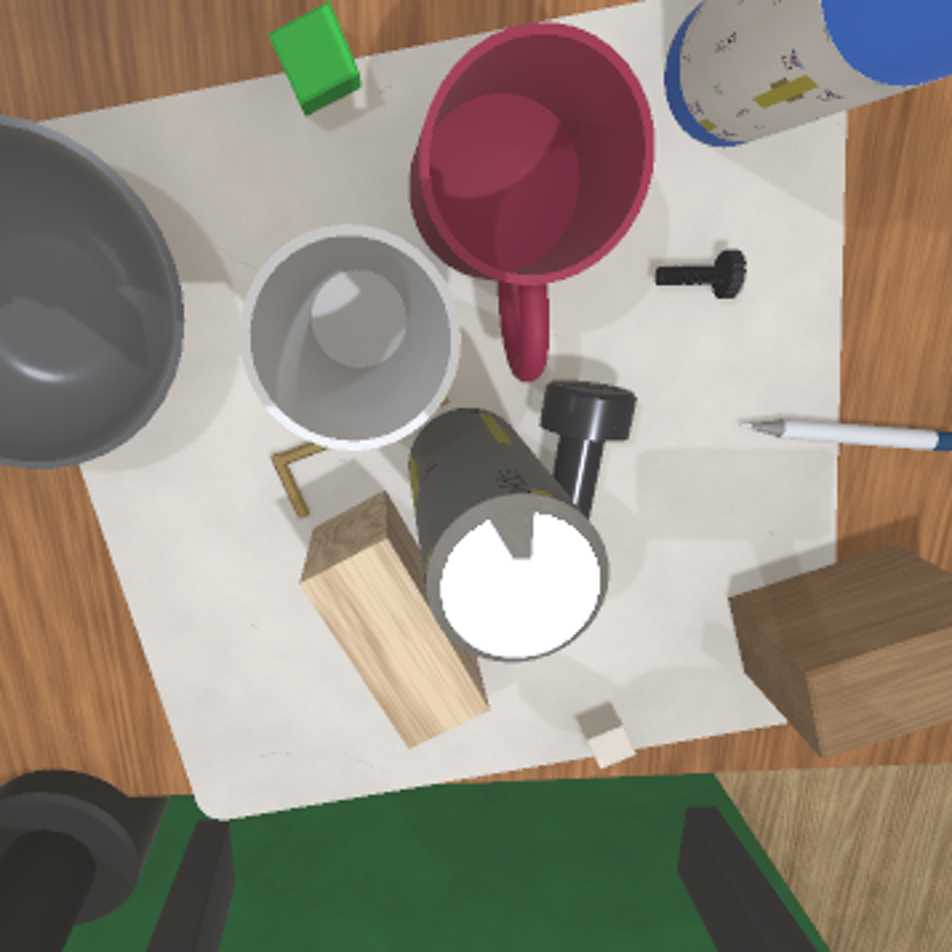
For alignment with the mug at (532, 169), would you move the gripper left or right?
For the mug at (532, 169), it's right.
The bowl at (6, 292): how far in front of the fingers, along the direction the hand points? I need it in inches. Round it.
Close to 8 in.
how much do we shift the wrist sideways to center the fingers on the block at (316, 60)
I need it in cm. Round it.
It comes to 3 cm to the left.
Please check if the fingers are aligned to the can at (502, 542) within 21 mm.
No.
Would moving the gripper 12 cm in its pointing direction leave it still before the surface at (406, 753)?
Yes.
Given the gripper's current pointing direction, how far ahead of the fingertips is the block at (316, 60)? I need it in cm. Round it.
About 19 cm.
